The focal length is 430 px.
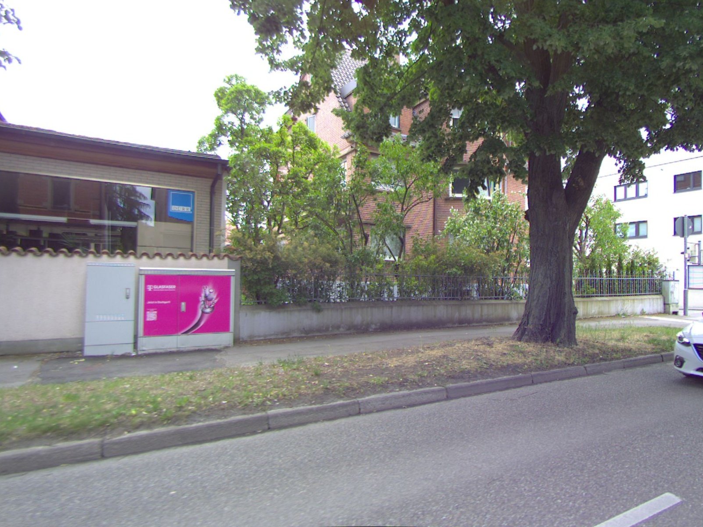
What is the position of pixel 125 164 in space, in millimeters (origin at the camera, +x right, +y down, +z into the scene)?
(-5320, -2256, 10532)

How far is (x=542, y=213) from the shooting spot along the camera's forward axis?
26.8 ft

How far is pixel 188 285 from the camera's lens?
8.51 metres

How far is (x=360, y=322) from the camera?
1094 centimetres

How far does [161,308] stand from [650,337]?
1011cm

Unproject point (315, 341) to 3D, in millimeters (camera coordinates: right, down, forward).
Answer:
(-759, 1606, 9257)

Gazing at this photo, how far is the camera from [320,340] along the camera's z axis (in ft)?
30.6

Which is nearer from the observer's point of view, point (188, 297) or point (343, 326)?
point (188, 297)

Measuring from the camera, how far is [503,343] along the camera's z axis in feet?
25.4

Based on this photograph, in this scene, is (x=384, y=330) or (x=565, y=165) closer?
(x=565, y=165)

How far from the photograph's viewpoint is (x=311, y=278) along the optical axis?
35.4ft

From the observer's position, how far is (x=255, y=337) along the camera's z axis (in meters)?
9.58

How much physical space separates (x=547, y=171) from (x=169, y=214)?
28.6 ft

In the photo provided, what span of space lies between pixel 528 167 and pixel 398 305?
4.84m

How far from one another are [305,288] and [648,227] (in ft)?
98.5

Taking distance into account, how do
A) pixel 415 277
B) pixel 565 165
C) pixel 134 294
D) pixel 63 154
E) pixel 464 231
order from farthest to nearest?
pixel 464 231 → pixel 415 277 → pixel 63 154 → pixel 565 165 → pixel 134 294

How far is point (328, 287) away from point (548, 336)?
538cm

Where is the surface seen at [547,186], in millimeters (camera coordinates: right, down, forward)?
(3783, -1428, 8155)

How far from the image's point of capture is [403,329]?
1094cm

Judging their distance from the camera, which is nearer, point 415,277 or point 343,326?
point 343,326

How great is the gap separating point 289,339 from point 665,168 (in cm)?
3175

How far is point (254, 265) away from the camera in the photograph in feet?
31.2

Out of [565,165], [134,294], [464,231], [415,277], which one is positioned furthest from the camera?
[464,231]
